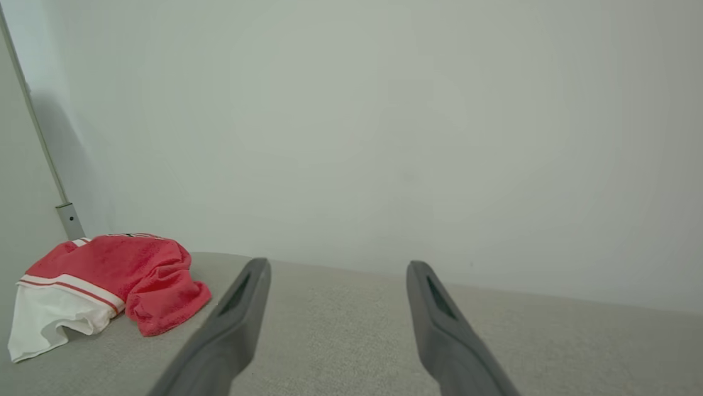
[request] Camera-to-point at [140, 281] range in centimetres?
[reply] Approximately 39.1 centimetres
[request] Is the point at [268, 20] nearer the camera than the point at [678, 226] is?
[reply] No
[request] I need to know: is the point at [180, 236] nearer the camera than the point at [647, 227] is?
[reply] No
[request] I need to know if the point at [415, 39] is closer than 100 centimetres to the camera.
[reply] Yes
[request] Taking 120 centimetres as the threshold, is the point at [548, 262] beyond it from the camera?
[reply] No
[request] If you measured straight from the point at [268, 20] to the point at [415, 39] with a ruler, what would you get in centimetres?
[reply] Approximately 28.0 centimetres
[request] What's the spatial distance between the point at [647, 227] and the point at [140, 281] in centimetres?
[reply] Approximately 68.1 centimetres
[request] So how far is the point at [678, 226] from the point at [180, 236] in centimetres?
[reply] Approximately 104.8 centimetres
